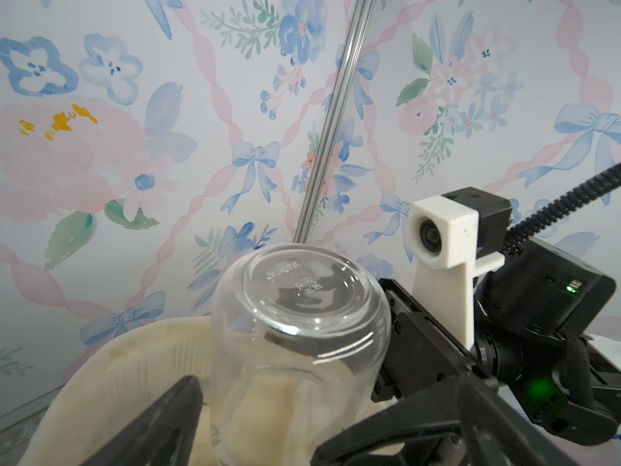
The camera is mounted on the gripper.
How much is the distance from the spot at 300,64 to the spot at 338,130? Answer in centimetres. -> 20.9 cm
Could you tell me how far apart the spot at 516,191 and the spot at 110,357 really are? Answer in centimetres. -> 70.8 cm
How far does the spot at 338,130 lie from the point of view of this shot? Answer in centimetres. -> 76.2 cm
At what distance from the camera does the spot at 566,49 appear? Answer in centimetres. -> 45.6 cm
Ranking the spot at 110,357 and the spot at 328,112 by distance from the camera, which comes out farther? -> The spot at 328,112
